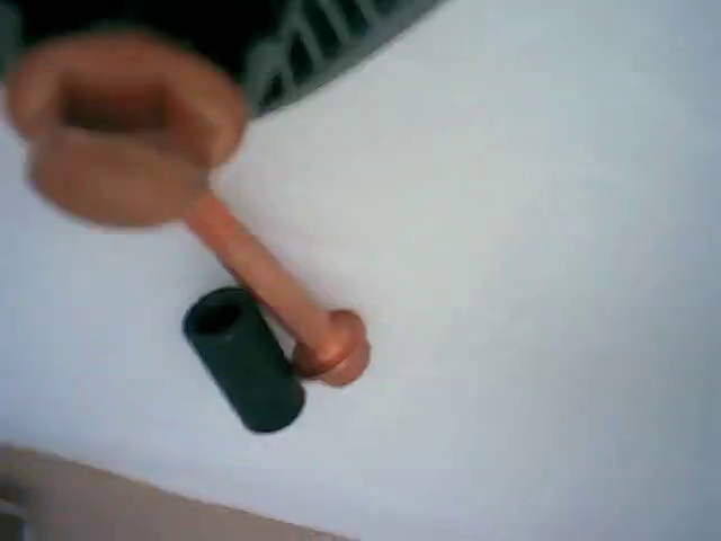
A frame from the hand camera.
The depth of the spot at pixel (275, 512) is 20.5 cm.
The distance from the camera to the spot at pixel (332, 520) is 20.1 cm.
The spot at pixel (275, 512) and the spot at pixel (332, 520) sit about 2.3 cm from each other.
